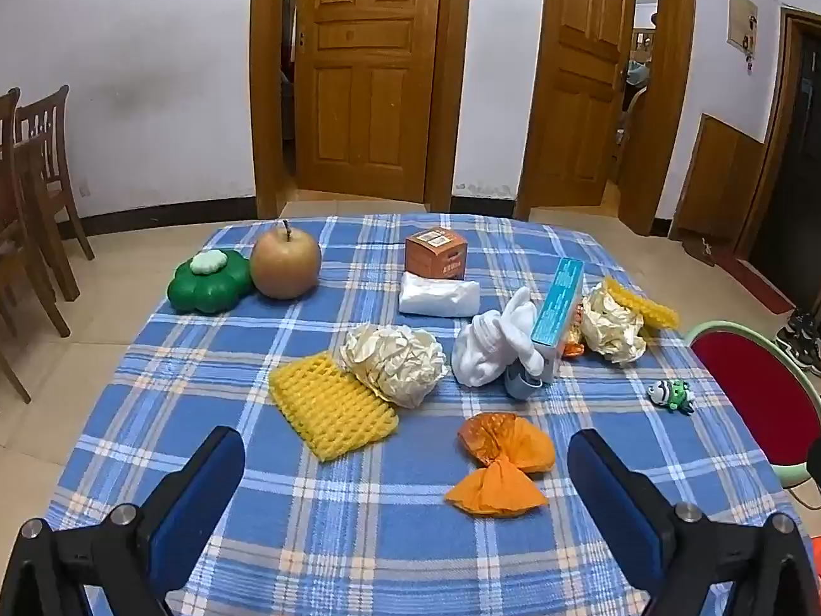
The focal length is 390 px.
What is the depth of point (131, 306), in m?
1.220
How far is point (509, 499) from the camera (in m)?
0.192
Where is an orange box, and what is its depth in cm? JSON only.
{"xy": [436, 252], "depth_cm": 34.8}
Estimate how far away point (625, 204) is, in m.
2.237
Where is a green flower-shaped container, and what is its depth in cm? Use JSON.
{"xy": [214, 292], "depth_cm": 32.4}
